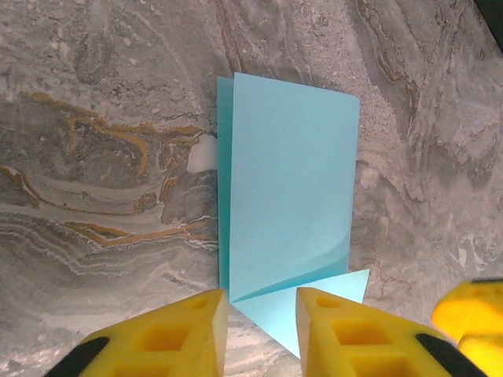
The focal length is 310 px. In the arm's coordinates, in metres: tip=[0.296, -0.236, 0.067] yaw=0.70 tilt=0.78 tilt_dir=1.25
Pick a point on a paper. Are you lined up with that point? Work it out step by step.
Paper: at (288, 135)
Going straight down, the gripper lands at: (180, 263)
Gap right in the image: about 0.058 m
Gap up in the image: about 0.057 m
Image right, in the arm's axes = (cos(yaw), sin(yaw)) = (cos(0.70), sin(0.70)) = (0.765, 0.644)
Image up, in the arm's axes = (-sin(yaw), cos(yaw)) = (-0.644, 0.765)
Move = gap right * image right + gap up * image up = 0.058 * (0.765, 0.644) + 0.057 * (-0.644, 0.765) = (0.008, 0.081) m
Target = tip + move = (0.296, -0.236) + (0.008, 0.081) = (0.304, -0.155) m
Length of the move = sqrt(0.008^2 + 0.081^2) = 0.081 m
Lined up (within 0.02 m)? 0.081 >= 0.02, so no
